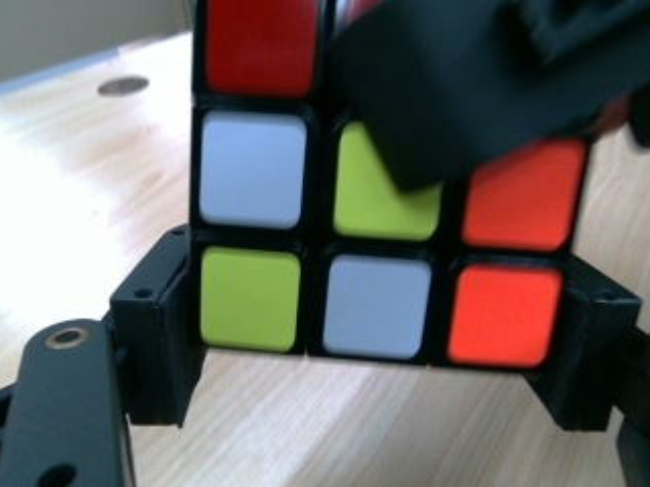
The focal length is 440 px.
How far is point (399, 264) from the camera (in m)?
0.069
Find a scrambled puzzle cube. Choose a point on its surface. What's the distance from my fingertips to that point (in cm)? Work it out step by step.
Where the fingertips would meet: at (344, 268), depth ≈ 11.2 cm
Scrambled puzzle cube: at (348, 268), depth ≈ 7.0 cm
Ahead = object depth − fingertip depth = 7.0 − 11.2 = -4.2 cm
Right of the fingertips ≈ -0.3 cm
Down from the fingertips ≈ -0.2 cm
Total distance = √(ahead² + right² + down²) = √((-4.2)² + (-0.3)² + (-0.2)²) = 4.2 cm
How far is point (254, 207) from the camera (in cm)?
7.0
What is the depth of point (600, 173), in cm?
28.0
